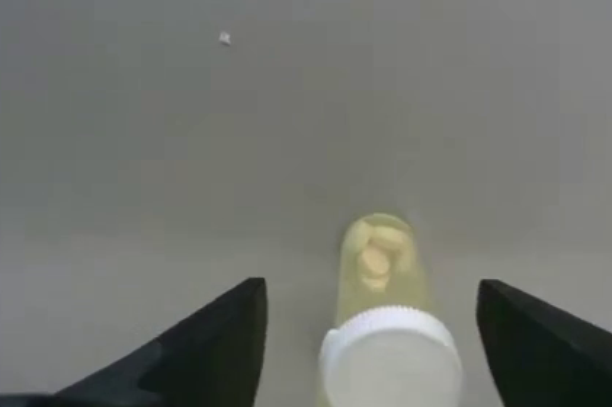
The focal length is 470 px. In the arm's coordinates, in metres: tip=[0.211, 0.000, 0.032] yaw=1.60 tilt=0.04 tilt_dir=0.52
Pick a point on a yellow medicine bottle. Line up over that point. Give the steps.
Yellow medicine bottle: at (381, 332)
Going straight down, the gripper lands at: (374, 298)
Offset right in the image ≈ -0.002 m
Offset up in the image ≈ 0.008 m (as if seen from straight overhead; perspective puts the point's pixel below the landing spot)
Image right, in the arm's axes = (cos(yaw), sin(yaw)) = (cos(1.60), sin(1.60)) = (-0.029, 1.000)
Image up, in the arm's axes = (-sin(yaw), cos(yaw)) = (-1.000, -0.029)
Move = offset right × image right + offset up × image up = -0.002 × (-0.029, 1.000) + 0.008 × (-1.000, -0.029) = (-0.008, -0.002) m
Goal = tip + move = (0.211, 0.000) + (-0.008, -0.002) = (0.203, -0.002) m
Distance to move = √((-0.008)² + (-0.002)²) = 0.008 m
Lined up before moving (within 0.02 m)? 0.008 < 0.02, so yes
